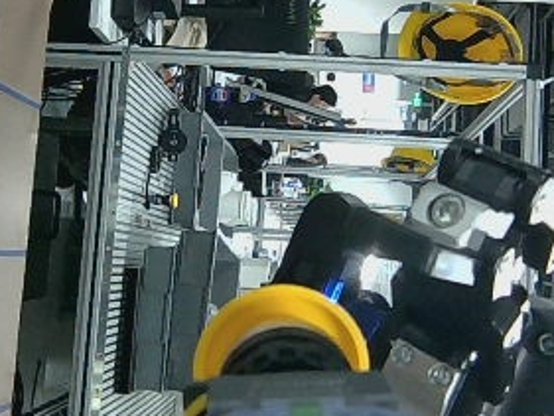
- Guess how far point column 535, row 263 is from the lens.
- 29.8 cm
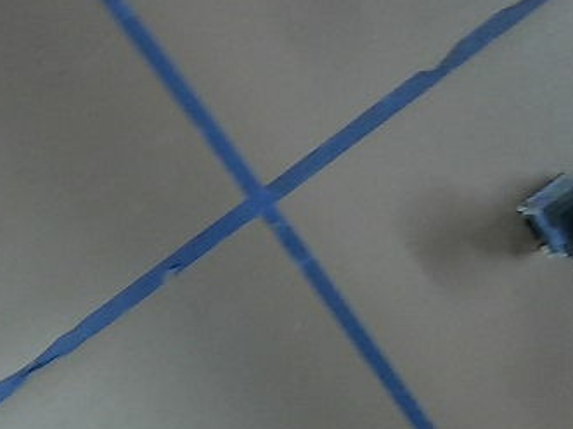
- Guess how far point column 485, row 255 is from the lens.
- 44.2 cm
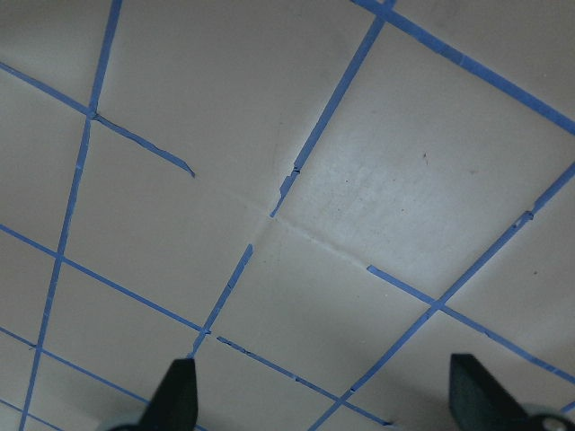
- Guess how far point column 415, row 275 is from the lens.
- 51.4 cm
